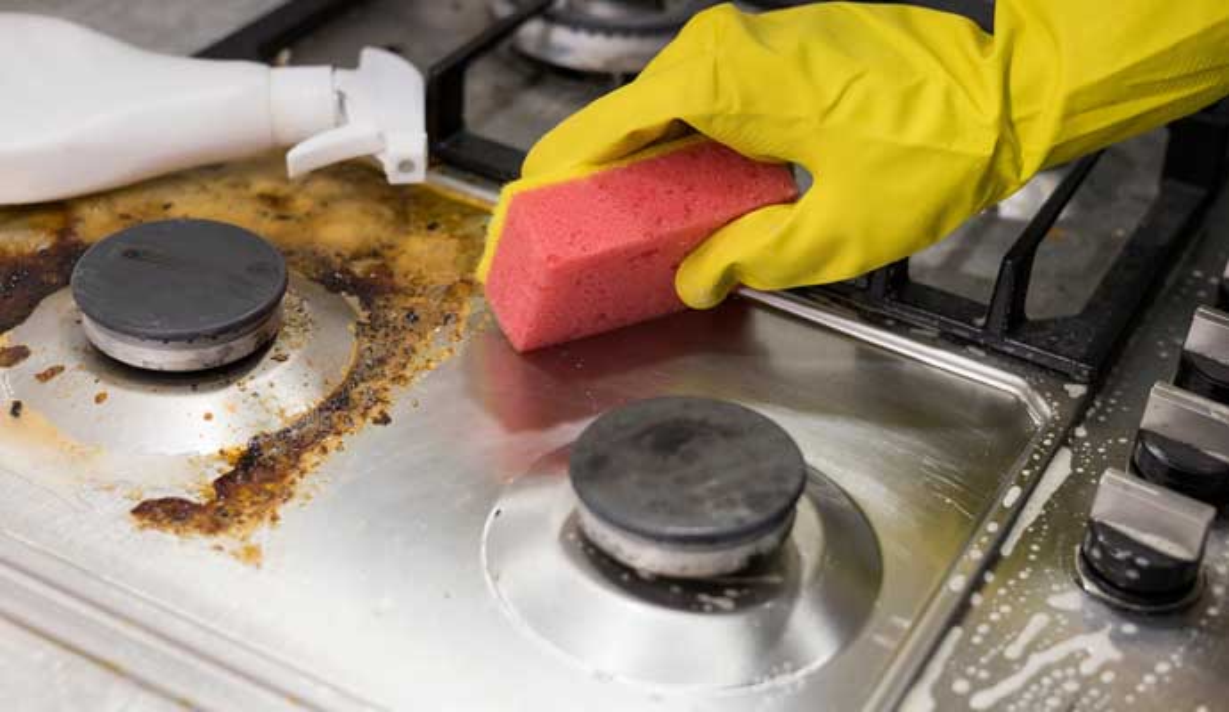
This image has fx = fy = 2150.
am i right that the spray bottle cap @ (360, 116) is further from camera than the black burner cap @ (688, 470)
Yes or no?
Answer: yes
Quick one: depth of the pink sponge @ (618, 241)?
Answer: 66cm
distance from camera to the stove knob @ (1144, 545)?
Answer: 60cm
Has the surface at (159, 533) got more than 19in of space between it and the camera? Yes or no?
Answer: yes
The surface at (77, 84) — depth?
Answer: 74cm
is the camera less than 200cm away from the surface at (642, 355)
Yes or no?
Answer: yes
